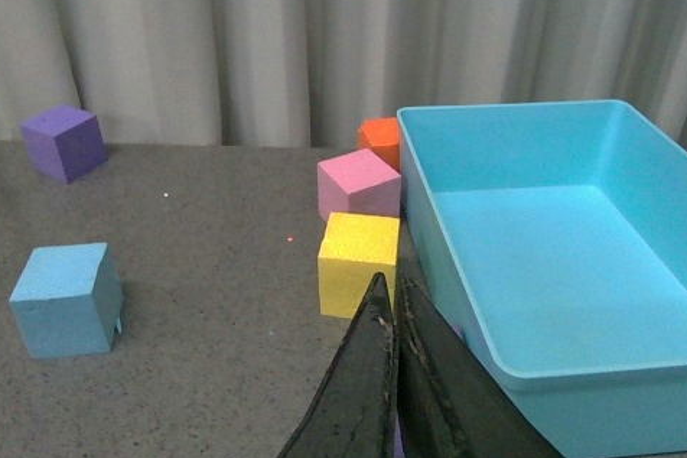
Input: To line the blue block at (65, 299) up horizontally with the yellow block at (361, 242) in the image, which way should it slide, right or left?
Output: Right.
Input: To slide the purple cube at (62, 137) until it touches the yellow block at (361, 242), which way, right or left, must the purple cube at (62, 137) be pushed as seen in the image?
Output: Right.
Input: Is the blue block at (65, 299) lost if only the right half of the frame is kept?
Output: Yes.
